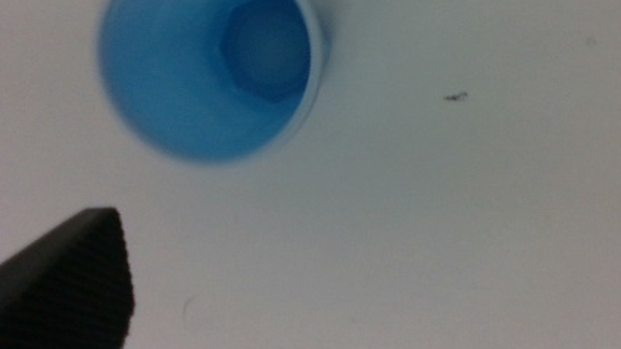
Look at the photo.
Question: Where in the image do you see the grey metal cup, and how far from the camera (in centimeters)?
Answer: grey metal cup not found

Question: After a 20 cm push forward along its pointing axis, is the end effector still shy of the cup near (211, 47)?
Answer: nope

